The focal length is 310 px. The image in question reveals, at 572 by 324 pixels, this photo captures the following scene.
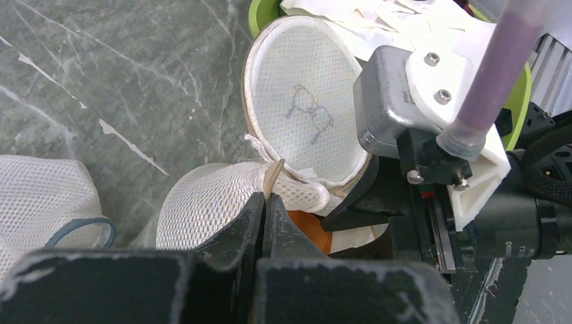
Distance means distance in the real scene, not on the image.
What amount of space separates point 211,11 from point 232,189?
13.01 inches

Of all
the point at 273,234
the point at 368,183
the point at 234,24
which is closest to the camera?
the point at 273,234

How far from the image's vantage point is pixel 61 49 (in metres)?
0.35

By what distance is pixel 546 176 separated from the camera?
0.489 feet

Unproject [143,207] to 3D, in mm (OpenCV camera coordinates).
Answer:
(-152, 48, 321)

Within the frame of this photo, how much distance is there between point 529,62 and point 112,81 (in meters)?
0.68

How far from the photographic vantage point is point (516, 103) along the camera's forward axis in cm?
40.4

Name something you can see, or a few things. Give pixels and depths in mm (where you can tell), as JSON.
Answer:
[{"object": "white bracket", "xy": [455, 71], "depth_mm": 123}, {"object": "lilac cable", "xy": [500, 63]}]

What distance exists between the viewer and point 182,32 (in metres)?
0.40

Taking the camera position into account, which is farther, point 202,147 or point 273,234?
point 202,147

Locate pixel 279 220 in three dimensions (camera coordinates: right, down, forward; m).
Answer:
(-0.002, 0.020, 0.104)

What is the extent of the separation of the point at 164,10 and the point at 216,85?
0.13 m

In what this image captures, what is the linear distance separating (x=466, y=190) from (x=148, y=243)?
294mm

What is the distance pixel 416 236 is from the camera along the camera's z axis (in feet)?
0.48

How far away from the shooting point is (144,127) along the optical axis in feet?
1.14

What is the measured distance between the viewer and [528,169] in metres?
0.15

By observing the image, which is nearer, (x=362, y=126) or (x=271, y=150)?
(x=362, y=126)

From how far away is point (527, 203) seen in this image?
148mm
